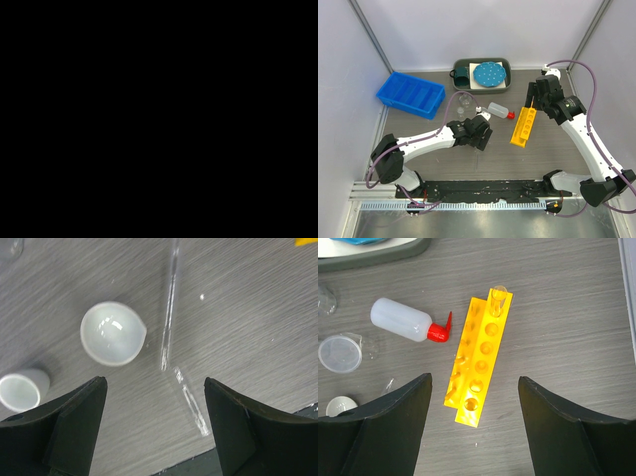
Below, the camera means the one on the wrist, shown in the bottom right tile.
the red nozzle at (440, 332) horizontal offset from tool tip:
Left 7.0 cm
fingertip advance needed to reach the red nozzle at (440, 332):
19.0 cm
